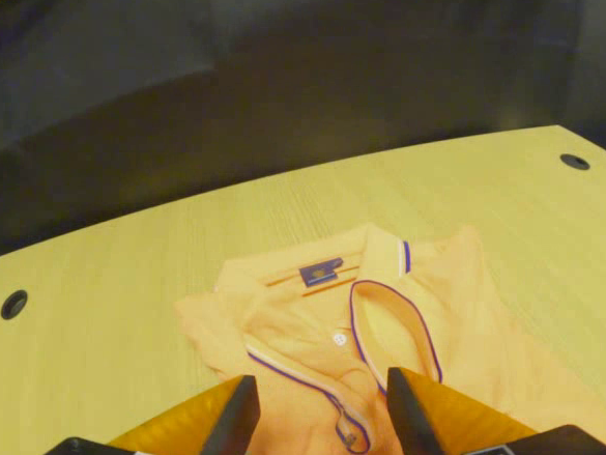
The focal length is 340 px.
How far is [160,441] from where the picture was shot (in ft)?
0.263

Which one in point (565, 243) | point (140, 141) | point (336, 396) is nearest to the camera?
point (336, 396)

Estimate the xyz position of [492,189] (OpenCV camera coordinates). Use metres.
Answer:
(0.240, -0.057, 0.369)

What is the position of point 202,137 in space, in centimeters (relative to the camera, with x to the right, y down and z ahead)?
(-13.5, -13.6, 41.4)

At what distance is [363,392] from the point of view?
0.588ft

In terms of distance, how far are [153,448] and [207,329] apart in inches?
6.82

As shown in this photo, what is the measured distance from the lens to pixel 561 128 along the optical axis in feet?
1.692

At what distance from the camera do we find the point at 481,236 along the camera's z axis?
0.992 feet

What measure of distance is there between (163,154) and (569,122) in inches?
31.27

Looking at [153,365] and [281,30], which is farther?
[281,30]

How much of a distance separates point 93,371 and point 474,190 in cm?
47.3

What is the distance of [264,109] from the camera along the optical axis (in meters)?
0.413

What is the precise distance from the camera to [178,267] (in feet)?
1.111

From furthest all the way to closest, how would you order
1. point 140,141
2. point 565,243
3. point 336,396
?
point 140,141 > point 565,243 > point 336,396

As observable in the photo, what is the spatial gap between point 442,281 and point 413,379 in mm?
147

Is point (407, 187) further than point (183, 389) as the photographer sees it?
Yes

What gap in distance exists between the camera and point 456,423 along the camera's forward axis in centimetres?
8.6

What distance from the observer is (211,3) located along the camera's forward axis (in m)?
0.295

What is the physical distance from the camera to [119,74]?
32.2cm

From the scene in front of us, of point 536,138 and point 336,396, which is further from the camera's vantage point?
point 536,138

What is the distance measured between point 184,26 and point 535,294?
0.486 metres

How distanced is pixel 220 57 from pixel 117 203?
0.276 metres

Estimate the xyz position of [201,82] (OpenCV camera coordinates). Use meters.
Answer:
(-0.128, -0.205, 0.363)
